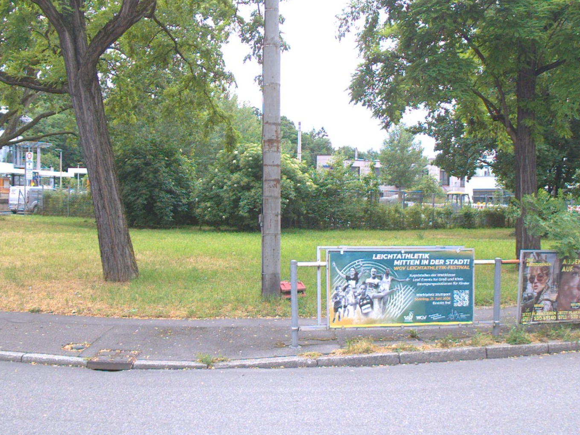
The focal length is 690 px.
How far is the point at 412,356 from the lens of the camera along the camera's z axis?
7.90 m

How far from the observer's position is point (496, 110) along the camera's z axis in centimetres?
1615

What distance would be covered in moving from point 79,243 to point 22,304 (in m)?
10.2

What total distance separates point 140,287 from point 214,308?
212 cm

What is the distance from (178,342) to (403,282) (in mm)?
2859

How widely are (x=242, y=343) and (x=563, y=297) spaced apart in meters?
4.03

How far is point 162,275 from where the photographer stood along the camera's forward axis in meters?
13.0

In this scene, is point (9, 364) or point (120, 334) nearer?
point (9, 364)

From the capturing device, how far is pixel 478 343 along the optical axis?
830 cm

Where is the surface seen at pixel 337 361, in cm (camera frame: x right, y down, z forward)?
(53, 153, 773)

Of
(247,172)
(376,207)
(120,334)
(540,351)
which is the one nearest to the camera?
(540,351)

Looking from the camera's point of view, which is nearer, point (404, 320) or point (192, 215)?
point (404, 320)

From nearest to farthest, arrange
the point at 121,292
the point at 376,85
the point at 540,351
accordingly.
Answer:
the point at 540,351, the point at 121,292, the point at 376,85

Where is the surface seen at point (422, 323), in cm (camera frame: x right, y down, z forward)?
(161, 123, 845)

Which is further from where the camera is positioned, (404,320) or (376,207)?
(376,207)

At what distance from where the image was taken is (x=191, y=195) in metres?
32.9

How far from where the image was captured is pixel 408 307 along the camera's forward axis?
841 centimetres

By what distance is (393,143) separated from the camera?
247 ft

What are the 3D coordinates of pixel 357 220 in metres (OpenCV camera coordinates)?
(3.38, 0.14, 34.65)

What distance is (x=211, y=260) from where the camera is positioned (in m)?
16.8

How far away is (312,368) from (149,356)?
6.20 ft

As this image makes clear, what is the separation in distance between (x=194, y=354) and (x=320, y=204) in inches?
980

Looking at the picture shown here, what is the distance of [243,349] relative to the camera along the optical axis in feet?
26.9
